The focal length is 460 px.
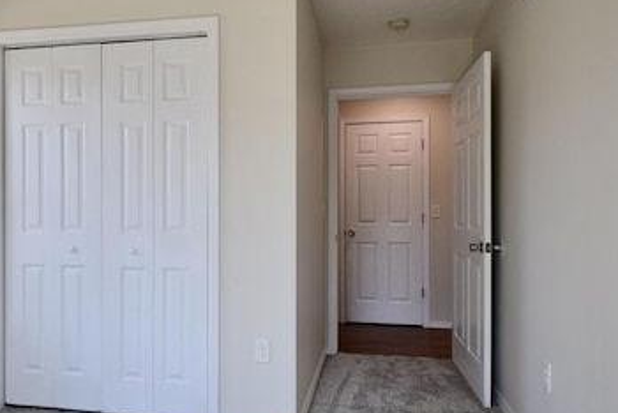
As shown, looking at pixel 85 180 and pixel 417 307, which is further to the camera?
pixel 417 307

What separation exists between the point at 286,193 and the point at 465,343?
178 cm

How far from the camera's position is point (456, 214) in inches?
142

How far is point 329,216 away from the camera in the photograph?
3.93 metres

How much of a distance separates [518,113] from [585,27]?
2.67 feet

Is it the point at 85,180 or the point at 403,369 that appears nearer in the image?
the point at 85,180

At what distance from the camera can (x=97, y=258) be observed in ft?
8.27

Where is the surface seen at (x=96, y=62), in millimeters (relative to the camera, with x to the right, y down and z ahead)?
(-1207, -808, 2530)

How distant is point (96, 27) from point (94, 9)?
115 millimetres

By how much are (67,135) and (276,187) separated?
126 cm

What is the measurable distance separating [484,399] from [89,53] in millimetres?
3006

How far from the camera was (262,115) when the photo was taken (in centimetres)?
240

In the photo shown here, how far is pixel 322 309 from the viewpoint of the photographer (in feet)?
11.9

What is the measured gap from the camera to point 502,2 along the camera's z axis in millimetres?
2878

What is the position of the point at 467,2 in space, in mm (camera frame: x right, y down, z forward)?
(1001, -1316, 3133)

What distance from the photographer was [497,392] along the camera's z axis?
2.86 meters

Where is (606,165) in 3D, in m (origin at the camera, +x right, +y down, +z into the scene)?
(0.95, -0.13, 1.60)

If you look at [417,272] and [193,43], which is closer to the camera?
[193,43]

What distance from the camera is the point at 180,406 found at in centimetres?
246

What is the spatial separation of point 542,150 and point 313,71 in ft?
5.06

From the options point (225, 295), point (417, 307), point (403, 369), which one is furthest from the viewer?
point (417, 307)

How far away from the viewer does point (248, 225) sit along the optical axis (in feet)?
7.88

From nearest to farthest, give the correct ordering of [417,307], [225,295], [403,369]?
[225,295]
[403,369]
[417,307]
